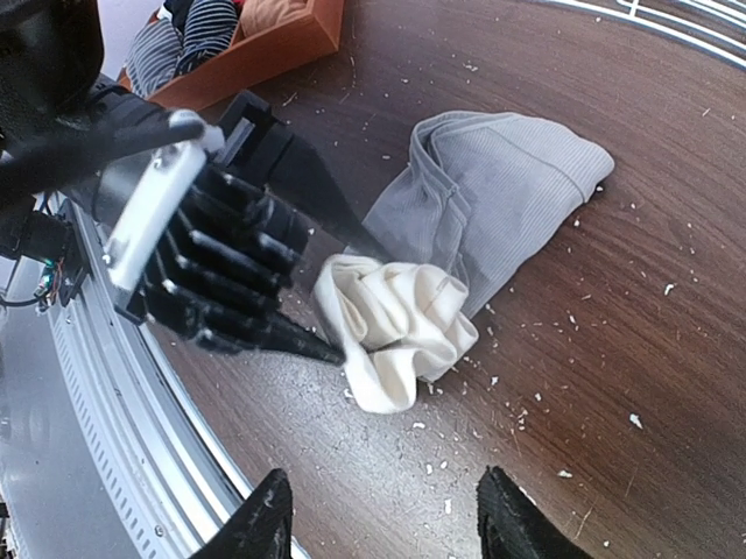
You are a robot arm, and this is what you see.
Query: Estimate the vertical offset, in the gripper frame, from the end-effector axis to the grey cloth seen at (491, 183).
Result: 5 cm up.
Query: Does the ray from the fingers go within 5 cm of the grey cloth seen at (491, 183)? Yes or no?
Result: No.
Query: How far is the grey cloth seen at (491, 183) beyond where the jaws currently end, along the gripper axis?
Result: 15 cm.
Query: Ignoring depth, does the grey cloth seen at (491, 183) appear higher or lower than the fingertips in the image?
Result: Higher.
